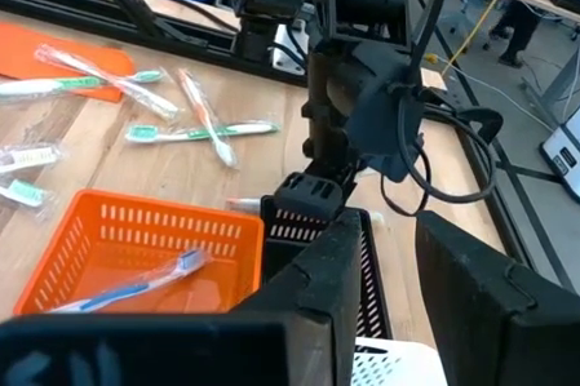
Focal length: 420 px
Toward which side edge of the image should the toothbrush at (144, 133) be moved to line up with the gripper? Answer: Right
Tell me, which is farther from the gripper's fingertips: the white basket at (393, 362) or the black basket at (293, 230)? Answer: The black basket
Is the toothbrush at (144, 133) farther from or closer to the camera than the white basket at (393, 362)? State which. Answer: Farther
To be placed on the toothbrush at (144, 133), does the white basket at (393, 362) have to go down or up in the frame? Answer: Up
